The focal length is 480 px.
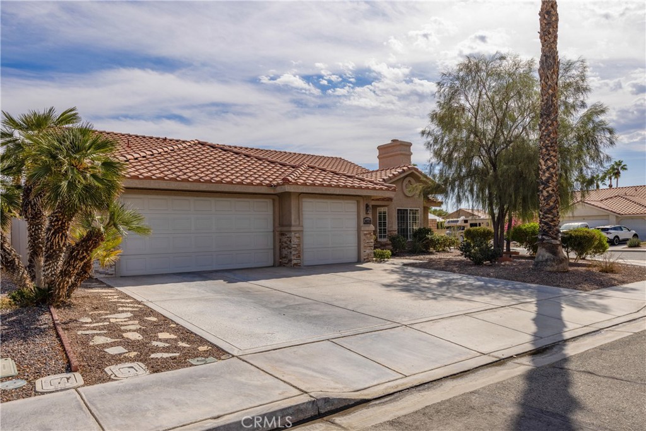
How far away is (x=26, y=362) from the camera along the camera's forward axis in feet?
18.7

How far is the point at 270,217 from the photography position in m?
16.1

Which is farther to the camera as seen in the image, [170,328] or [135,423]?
[170,328]

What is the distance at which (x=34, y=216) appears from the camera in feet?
30.2

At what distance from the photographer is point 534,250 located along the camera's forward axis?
20.7 meters

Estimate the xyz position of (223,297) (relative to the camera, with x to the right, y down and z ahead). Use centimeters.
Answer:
(-211, 174, 1021)

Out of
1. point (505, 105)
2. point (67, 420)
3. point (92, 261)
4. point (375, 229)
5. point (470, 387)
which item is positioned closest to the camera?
point (67, 420)

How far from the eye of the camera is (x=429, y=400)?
5234 mm

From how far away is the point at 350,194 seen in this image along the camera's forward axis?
16.8 m

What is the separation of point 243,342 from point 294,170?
10.8m

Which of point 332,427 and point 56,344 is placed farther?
point 56,344

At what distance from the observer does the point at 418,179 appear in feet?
85.8

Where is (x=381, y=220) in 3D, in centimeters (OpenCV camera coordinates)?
(299, 24, 2438)

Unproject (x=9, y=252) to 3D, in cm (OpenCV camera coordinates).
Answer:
(-577, 68, 883)

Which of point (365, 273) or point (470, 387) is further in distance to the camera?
point (365, 273)

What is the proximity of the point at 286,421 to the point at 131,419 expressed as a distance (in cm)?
144

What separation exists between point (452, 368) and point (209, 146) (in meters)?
14.3

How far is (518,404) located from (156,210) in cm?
1117

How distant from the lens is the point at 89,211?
8164 millimetres

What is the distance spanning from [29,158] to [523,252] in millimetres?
23002

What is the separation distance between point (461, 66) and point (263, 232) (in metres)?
10.4

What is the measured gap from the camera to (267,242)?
16016 mm

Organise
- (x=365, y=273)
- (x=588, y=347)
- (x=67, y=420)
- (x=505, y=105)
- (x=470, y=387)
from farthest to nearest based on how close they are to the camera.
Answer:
(x=505, y=105) → (x=365, y=273) → (x=588, y=347) → (x=470, y=387) → (x=67, y=420)
